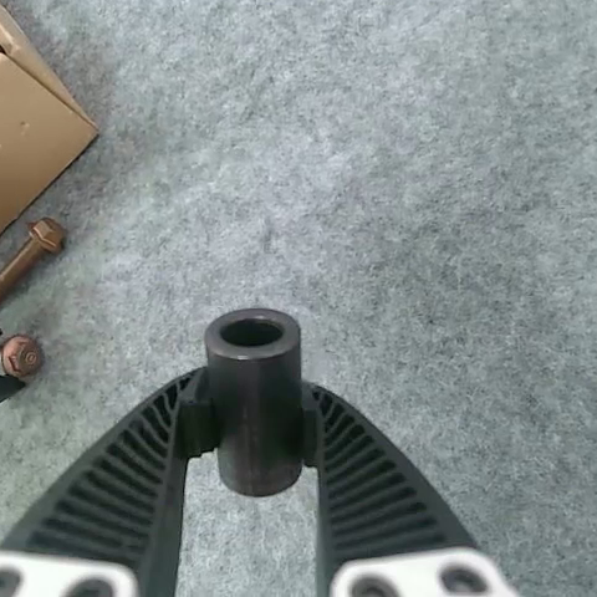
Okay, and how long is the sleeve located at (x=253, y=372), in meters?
Judging from the image, the sleeve located at (x=253, y=372) is about 0.041 m long.
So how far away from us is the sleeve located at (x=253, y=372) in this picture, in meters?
From the look of it, the sleeve located at (x=253, y=372) is 0.110 m from the camera.
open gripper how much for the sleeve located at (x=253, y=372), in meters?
The estimated width of the sleeve located at (x=253, y=372) is 0.018 m.
